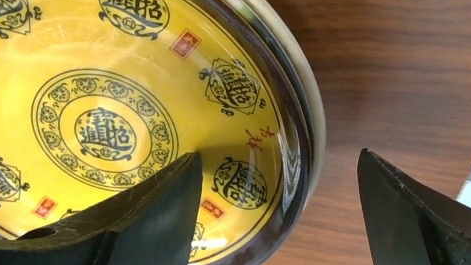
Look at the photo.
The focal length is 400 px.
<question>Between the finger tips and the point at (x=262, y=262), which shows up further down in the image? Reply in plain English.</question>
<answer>The point at (x=262, y=262) is further down in the image.</answer>
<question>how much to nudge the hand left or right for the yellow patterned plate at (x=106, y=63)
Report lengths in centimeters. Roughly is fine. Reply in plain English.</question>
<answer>Best guess: 6 centimeters left.</answer>
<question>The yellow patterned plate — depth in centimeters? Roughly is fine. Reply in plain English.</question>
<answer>Its depth is about 13 centimeters.</answer>
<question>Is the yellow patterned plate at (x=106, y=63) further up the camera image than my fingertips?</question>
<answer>Yes.</answer>
